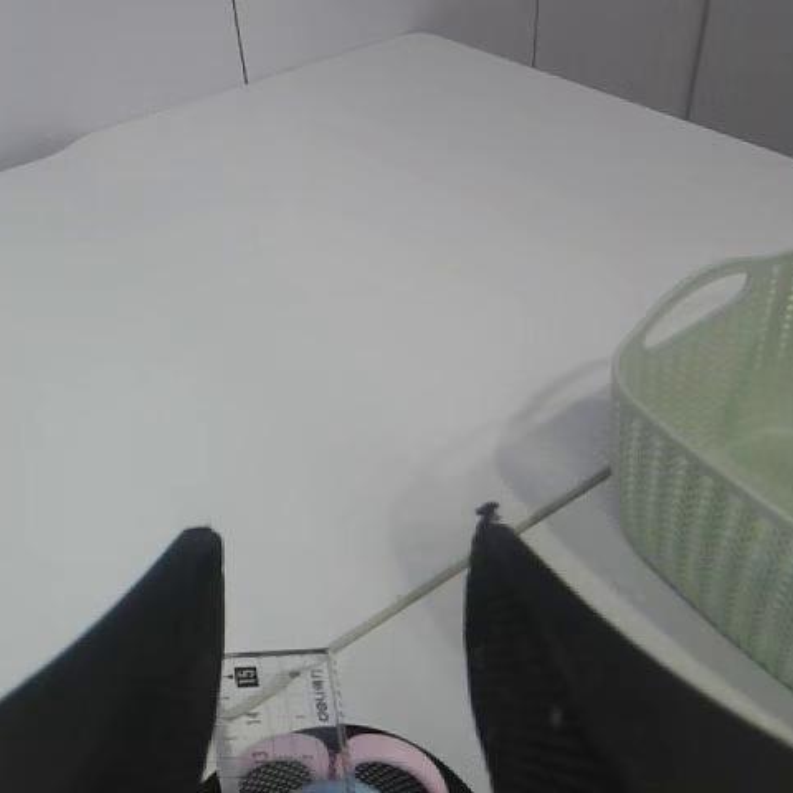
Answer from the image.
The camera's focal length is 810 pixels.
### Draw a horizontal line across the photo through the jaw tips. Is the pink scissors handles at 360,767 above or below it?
Below.

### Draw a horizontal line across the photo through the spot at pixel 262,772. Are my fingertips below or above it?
Above.

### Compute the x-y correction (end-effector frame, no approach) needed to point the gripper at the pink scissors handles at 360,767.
0.5 cm to the right, 8.0 cm down.

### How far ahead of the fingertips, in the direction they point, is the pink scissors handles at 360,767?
Approximately 4.2 cm.

